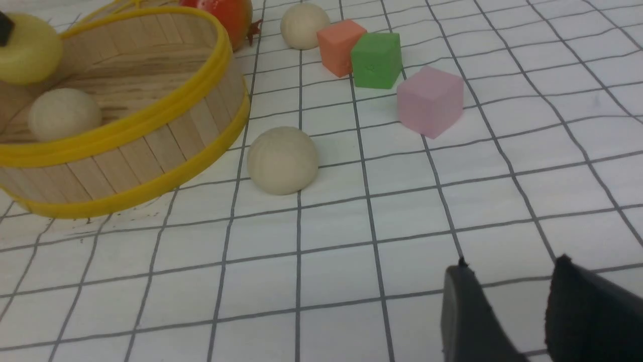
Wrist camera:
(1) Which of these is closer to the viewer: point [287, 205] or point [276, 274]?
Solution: Point [276, 274].
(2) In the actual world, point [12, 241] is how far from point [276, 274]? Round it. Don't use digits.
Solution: Twenty-four centimetres.
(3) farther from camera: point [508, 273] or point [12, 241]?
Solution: Point [12, 241].
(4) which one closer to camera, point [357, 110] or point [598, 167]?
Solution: Point [598, 167].
